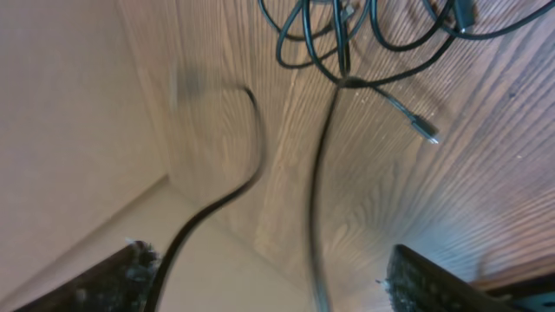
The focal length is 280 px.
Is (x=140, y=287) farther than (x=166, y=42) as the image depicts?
No

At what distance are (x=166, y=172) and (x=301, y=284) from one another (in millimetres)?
564

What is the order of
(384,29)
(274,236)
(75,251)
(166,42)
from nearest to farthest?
(384,29) → (166,42) → (274,236) → (75,251)

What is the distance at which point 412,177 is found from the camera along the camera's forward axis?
1.135ft

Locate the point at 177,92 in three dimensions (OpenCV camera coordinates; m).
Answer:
(-0.196, -0.126, 0.563)

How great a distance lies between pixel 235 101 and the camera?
0.467 metres

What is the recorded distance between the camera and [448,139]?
0.945ft

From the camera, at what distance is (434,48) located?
0.801 feet

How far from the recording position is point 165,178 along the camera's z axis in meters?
0.969

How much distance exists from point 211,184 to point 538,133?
668mm

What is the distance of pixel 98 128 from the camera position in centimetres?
62.0

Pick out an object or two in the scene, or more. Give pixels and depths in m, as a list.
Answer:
- silver plug (426, 130): 0.297 m

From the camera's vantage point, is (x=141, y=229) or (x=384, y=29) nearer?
(x=384, y=29)

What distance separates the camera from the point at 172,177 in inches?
37.10

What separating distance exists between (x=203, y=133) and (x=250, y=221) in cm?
28.7

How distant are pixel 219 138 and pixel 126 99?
0.253 metres

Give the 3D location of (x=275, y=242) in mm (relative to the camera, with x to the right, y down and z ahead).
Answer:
(1, 231, 744)

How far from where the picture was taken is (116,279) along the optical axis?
0.238 feet
